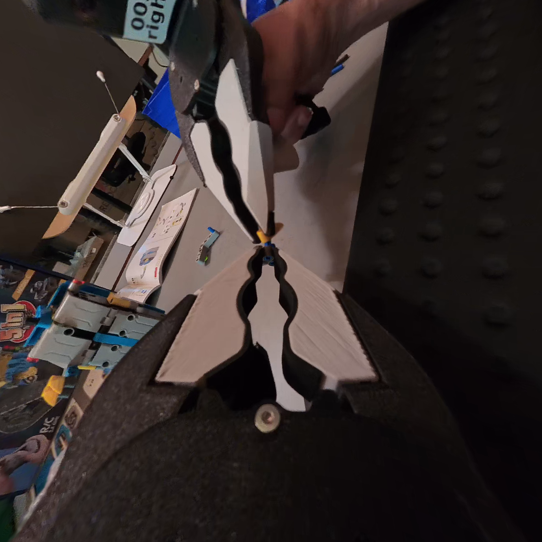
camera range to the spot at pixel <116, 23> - 5.4 in
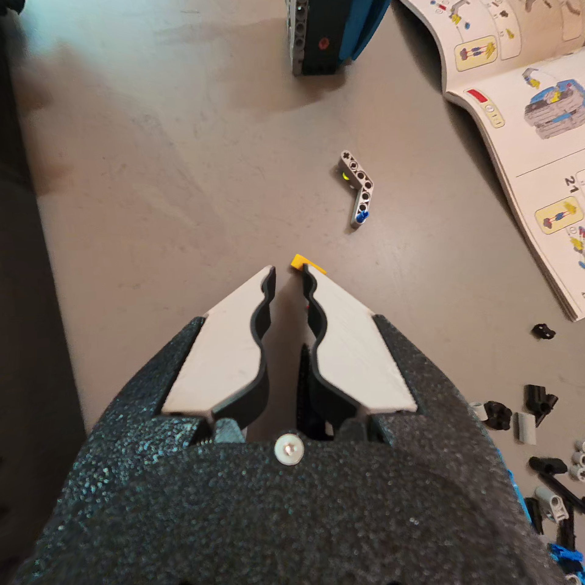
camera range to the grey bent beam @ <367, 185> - 6.5 in
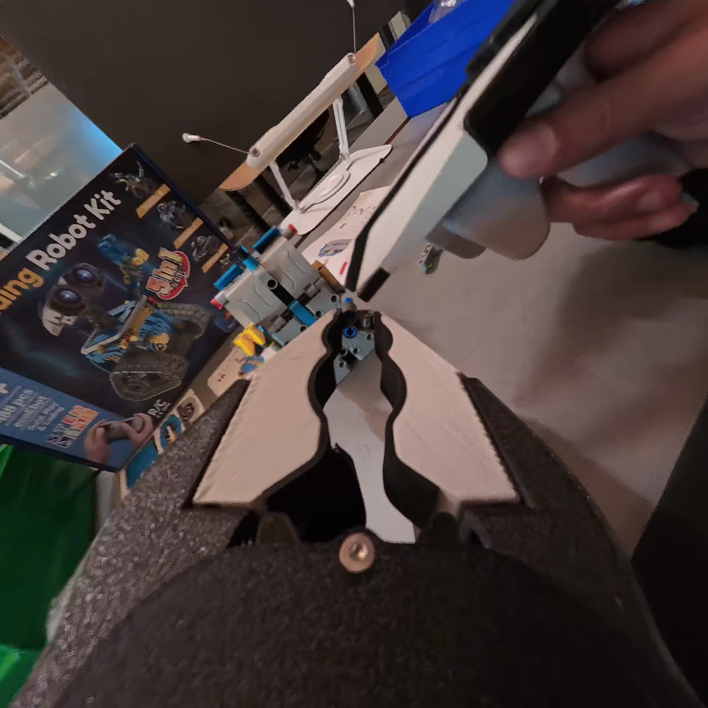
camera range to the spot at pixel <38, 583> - 10.7 in
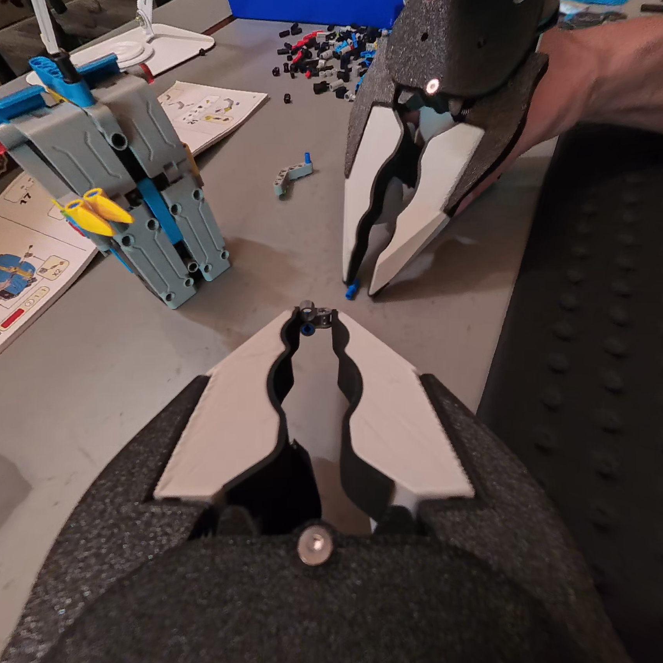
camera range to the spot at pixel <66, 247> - 9.5 in
